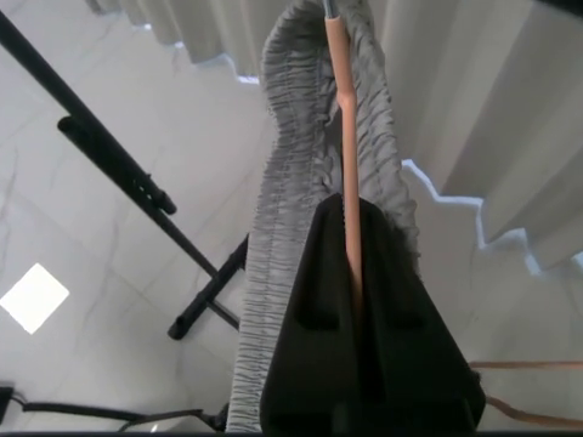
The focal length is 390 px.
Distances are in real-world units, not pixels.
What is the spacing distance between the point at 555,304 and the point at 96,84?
1685 millimetres

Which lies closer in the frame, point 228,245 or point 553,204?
point 553,204

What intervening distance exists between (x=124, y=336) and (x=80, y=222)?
405mm

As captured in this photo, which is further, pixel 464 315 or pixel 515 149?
pixel 464 315

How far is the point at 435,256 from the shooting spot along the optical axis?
1.115 metres

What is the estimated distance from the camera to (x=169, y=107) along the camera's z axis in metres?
1.414

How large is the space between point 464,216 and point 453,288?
0.224 m

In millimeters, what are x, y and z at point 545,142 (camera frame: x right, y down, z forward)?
(525, -157, 773)

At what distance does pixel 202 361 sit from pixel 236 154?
0.646m

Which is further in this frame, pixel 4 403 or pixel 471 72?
pixel 4 403

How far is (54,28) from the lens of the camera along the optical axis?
1.616 m

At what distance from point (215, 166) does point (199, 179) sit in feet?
0.212

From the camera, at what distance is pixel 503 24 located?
65.6cm

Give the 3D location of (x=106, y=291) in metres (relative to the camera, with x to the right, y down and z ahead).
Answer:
(-0.539, 0.214, 1.176)

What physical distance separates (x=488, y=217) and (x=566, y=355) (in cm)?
41.1

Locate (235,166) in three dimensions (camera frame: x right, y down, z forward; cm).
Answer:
(-18.1, -17.1, 129.8)

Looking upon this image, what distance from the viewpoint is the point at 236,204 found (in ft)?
4.089

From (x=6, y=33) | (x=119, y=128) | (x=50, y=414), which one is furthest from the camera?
(x=119, y=128)

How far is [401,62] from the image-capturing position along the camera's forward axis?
34.03 inches

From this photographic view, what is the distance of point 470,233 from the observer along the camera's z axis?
112.8 centimetres

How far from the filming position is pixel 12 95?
58.91 inches

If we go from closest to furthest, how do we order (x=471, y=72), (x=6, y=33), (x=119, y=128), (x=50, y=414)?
(x=6, y=33), (x=471, y=72), (x=50, y=414), (x=119, y=128)

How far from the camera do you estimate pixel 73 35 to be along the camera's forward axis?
1589 mm
